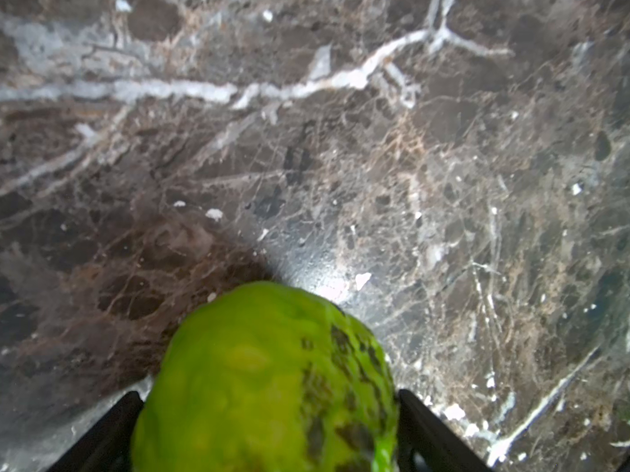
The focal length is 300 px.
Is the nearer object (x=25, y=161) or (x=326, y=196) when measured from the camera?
(x=25, y=161)

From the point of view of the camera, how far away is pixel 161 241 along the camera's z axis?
96mm

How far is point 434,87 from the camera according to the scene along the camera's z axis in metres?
0.14

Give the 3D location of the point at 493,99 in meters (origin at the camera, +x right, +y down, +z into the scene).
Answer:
(0.083, -0.061, 0.161)

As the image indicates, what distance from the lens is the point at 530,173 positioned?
0.18 meters

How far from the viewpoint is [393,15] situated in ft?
0.42

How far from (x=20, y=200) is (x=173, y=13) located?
70 mm

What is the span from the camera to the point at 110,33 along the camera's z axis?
0.267 ft

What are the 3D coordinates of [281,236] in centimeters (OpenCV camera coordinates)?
(-1.4, 0.0, 11.7)

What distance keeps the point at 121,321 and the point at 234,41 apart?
96 millimetres

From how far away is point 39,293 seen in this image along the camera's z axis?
3.17 inches

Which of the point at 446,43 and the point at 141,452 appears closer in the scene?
the point at 141,452

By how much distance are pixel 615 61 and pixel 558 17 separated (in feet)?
0.18

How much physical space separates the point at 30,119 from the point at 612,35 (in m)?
0.28

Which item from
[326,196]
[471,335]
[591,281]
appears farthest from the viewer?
[591,281]

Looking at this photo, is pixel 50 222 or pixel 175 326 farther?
pixel 175 326

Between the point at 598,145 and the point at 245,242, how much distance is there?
0.22 m

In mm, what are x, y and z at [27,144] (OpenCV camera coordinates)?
(-82, -25, 75)

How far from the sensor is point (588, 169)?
0.673ft

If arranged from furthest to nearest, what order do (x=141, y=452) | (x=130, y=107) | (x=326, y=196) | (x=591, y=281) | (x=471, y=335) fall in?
(x=591, y=281)
(x=471, y=335)
(x=326, y=196)
(x=130, y=107)
(x=141, y=452)

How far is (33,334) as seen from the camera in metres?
0.08

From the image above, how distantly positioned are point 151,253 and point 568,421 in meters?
0.29

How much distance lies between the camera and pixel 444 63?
0.14 meters
